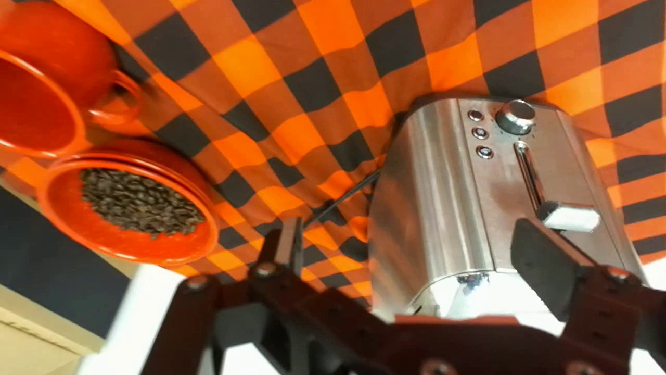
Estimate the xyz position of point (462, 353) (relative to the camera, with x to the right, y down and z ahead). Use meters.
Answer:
(0.029, 0.037, 0.086)

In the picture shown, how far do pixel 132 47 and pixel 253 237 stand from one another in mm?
258

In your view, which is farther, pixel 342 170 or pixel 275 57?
pixel 342 170

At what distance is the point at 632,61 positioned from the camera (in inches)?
11.20

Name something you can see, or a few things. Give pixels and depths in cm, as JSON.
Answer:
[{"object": "lever", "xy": [570, 216], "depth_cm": 21.7}, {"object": "knob", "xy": [516, 116], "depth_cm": 26.4}]

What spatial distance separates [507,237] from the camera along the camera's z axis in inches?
8.55

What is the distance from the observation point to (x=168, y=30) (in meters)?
0.28

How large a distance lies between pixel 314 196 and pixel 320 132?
3.43 inches

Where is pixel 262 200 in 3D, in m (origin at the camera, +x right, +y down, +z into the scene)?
(-0.078, 0.012, 0.418)

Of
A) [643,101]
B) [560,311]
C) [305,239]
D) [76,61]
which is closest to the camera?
[560,311]

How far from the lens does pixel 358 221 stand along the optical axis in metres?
0.44

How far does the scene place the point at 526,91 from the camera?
30.6 centimetres

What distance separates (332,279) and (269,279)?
17.49 inches

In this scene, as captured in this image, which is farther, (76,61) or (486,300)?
(76,61)

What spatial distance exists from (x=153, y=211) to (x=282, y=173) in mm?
141

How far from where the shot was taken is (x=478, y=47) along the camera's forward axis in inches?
11.07

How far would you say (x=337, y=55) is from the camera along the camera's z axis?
0.948ft

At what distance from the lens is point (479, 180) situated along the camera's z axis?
242 mm
